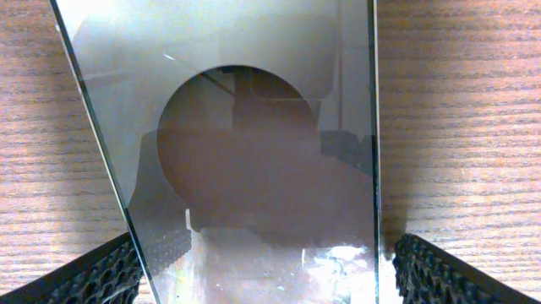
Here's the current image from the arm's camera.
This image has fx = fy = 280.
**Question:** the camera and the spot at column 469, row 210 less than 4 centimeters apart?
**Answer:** No.

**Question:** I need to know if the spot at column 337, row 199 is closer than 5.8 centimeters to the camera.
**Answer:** No.

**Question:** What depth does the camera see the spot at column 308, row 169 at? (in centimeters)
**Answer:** 8.5 centimeters.

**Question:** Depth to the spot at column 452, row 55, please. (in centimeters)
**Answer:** 7.9 centimeters.

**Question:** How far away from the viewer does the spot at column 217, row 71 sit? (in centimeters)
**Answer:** 7.5 centimeters.

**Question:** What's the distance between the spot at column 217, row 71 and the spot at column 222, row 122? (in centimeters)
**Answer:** 1.4 centimeters.

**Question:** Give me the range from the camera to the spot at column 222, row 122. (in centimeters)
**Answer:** 8.0 centimeters.

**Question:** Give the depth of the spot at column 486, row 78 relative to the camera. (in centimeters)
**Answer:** 8.2 centimeters.

